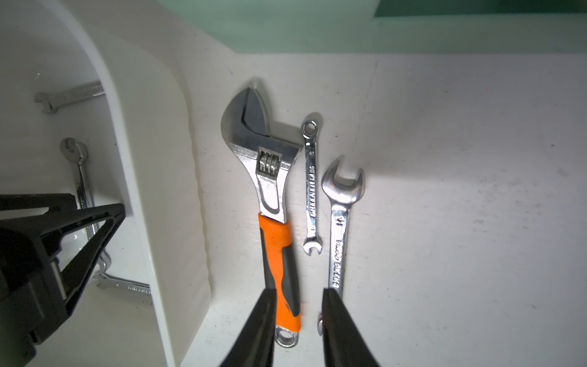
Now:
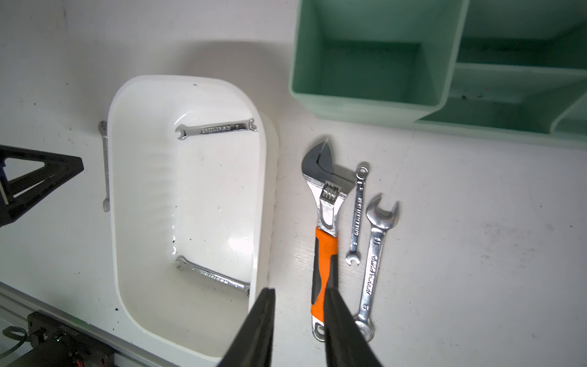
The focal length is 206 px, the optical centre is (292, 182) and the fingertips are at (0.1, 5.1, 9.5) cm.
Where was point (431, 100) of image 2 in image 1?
out of view
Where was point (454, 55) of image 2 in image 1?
out of view
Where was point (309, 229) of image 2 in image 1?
[252, 216]
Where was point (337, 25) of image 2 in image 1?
out of view
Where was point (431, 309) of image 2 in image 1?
[414, 293]
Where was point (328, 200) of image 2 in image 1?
[268, 175]
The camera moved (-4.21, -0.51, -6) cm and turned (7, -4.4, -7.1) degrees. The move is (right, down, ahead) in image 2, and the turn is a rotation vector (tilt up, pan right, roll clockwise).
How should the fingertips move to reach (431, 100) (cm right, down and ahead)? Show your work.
Match in image 1: out of view, so can't triangulate
Estimated depth ≈ 11.7 cm
Right of the camera ≈ 7.9 cm
Down from the camera ≈ -4.4 cm
Offset = (right, down, depth) - fingertips = (7.9, -4.4, 11.7) - (0.1, 5.1, 9.5) = (7.8, -9.5, 2.2) cm
Between the fingers? no
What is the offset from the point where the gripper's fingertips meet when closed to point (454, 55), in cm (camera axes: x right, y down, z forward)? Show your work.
Match in image 1: out of view, so can't triangulate
Estimated depth ≈ 10.2 cm
Right of the camera ≈ 8.1 cm
Down from the camera ≈ -5.9 cm
Offset = (right, down, depth) - fingertips = (8.1, -5.9, 10.2) - (0.1, 5.1, 9.5) = (8.0, -11.0, 0.7) cm
Between the fingers? no
